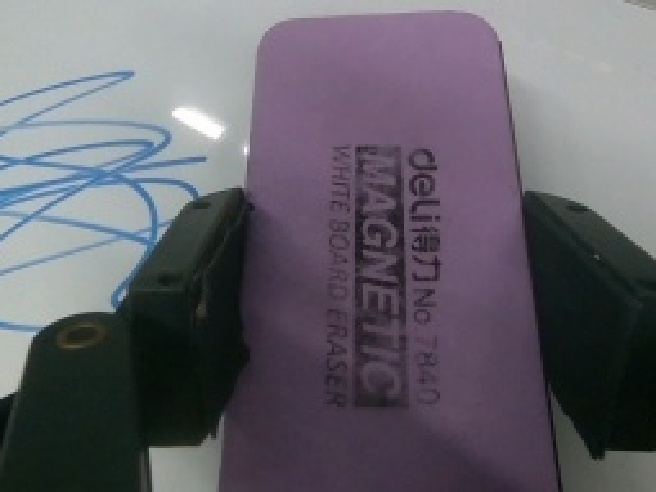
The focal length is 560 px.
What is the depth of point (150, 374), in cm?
7.1
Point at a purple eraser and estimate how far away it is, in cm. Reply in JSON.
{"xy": [389, 418], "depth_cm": 7.9}
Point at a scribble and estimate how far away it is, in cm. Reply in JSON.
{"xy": [14, 181], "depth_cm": 14.1}
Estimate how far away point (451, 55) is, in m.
0.100
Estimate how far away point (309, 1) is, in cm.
15.7
